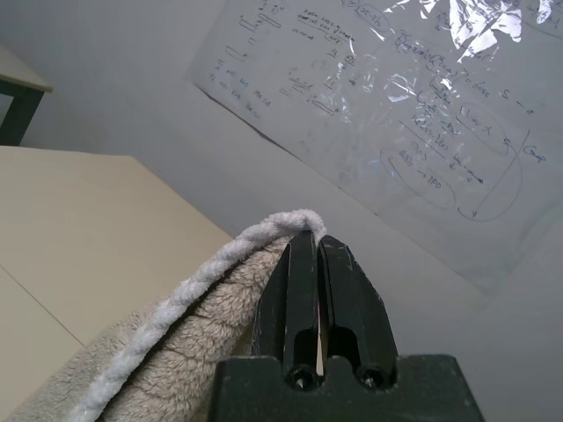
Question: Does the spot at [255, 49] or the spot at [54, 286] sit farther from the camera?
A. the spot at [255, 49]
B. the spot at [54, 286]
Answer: A

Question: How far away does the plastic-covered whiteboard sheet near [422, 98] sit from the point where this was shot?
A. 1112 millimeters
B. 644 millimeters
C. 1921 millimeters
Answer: A

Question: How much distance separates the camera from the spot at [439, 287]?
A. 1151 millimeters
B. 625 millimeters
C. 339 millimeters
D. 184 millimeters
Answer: A

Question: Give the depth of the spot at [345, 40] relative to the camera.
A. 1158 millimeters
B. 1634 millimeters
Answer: A

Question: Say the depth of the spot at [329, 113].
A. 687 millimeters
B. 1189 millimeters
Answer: B

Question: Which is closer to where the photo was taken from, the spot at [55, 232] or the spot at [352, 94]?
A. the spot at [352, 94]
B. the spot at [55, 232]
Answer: B

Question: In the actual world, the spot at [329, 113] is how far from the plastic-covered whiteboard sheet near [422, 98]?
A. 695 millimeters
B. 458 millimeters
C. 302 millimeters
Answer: C

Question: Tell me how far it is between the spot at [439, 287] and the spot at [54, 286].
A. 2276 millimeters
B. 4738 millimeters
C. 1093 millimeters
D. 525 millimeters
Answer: C

